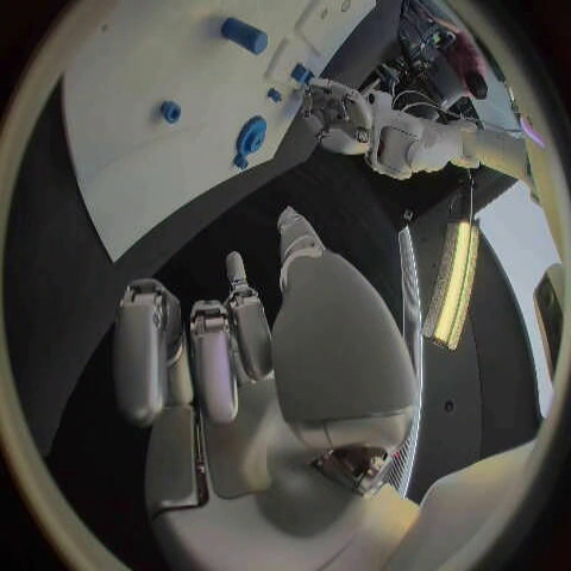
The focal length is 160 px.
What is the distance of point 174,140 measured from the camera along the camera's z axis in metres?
0.12

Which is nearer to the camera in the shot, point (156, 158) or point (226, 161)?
point (156, 158)

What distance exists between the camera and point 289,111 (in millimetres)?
262

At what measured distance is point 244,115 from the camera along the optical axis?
178 mm

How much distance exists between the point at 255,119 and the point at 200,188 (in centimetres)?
12.6

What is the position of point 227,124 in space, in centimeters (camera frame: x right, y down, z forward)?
(-7.2, -17.4, 16.7)

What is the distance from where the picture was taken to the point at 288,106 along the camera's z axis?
24.3 centimetres

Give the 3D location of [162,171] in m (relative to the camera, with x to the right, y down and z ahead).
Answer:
(-0.134, -0.102, 0.133)

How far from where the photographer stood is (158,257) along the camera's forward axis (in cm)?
24.3

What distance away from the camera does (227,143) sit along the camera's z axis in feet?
0.65

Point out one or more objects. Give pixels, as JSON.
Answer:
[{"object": "board", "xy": [132, 143]}]

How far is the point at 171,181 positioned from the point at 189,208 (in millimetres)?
84

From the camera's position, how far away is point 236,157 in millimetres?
243

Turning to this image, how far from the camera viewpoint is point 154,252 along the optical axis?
22.2 cm

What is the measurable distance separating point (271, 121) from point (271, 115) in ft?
0.06

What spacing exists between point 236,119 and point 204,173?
8.0 centimetres

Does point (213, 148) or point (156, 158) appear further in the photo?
point (213, 148)
